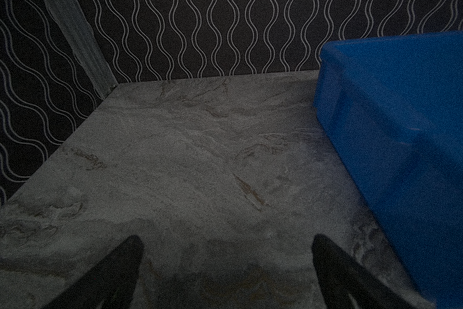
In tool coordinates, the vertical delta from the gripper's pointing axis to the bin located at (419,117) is 2.0 inches up.
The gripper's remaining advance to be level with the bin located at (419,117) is 1.8 inches.
